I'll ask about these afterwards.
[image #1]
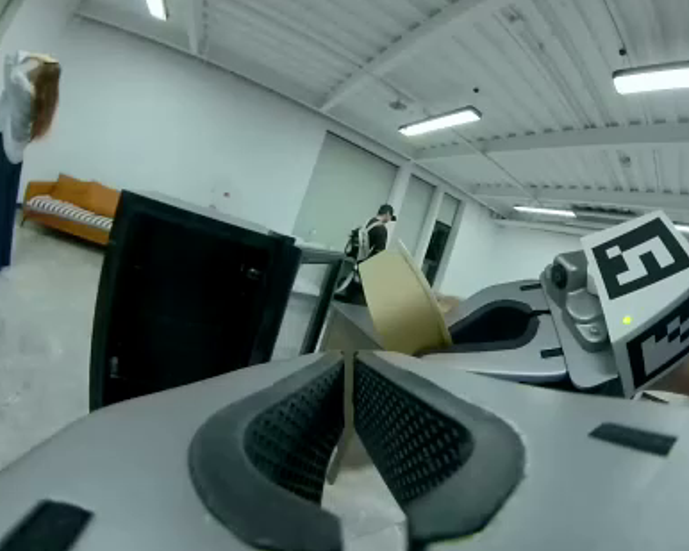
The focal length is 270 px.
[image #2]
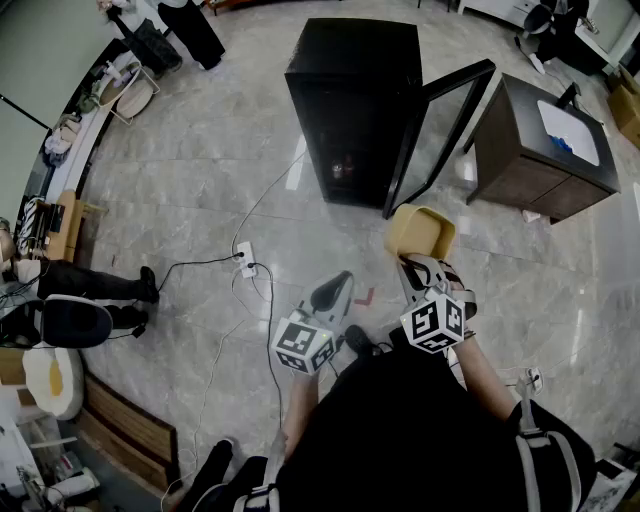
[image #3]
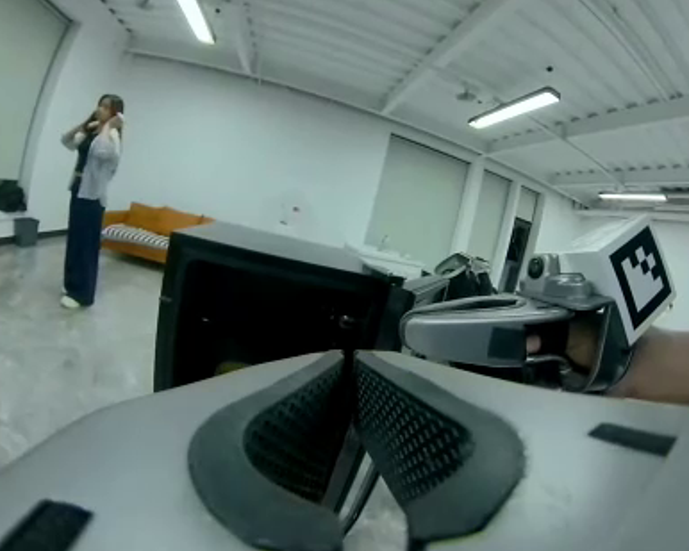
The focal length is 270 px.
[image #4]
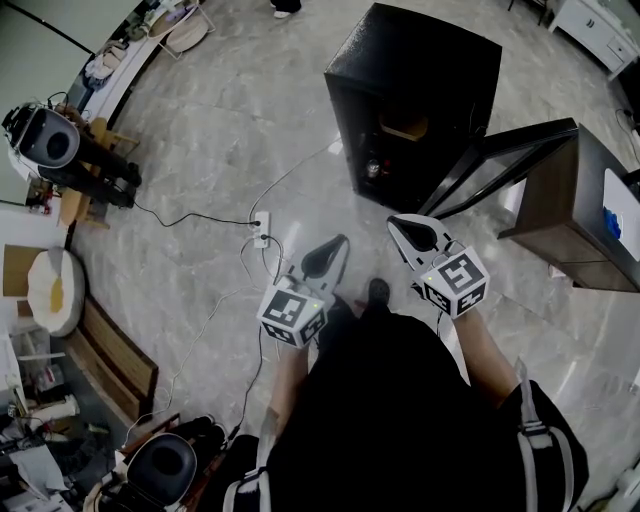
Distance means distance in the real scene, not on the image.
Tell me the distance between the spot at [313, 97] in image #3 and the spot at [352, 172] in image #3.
Roughly 1227mm.
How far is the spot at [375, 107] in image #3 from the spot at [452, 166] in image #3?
Roughly 1612mm in a straight line.
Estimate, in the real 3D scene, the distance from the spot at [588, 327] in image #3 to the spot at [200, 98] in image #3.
About 4269mm, straight-line.
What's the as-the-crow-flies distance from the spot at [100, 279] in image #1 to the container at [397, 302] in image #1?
Close to 617mm.
